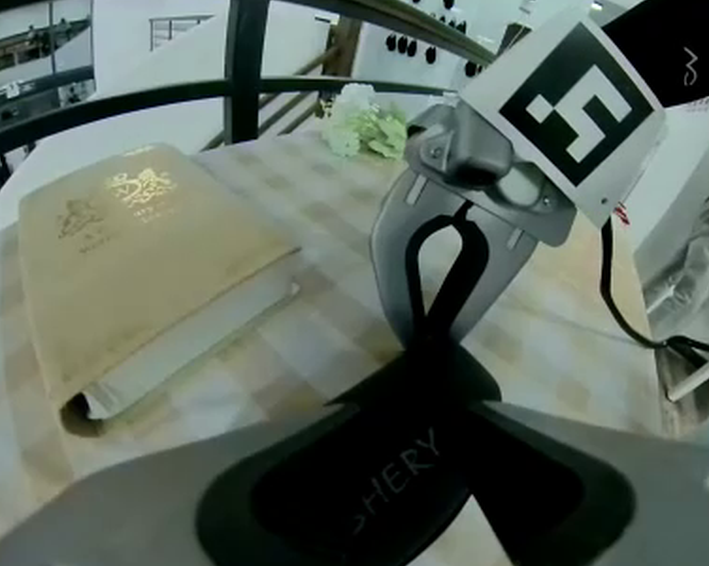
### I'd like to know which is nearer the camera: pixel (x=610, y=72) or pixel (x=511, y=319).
pixel (x=610, y=72)

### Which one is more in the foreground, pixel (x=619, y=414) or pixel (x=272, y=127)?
pixel (x=619, y=414)

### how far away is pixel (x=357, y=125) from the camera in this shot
about 38.7 centimetres

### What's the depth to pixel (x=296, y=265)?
about 23.3 centimetres

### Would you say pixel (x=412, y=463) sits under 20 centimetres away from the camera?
yep

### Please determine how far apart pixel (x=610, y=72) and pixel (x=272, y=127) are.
about 242.9 centimetres

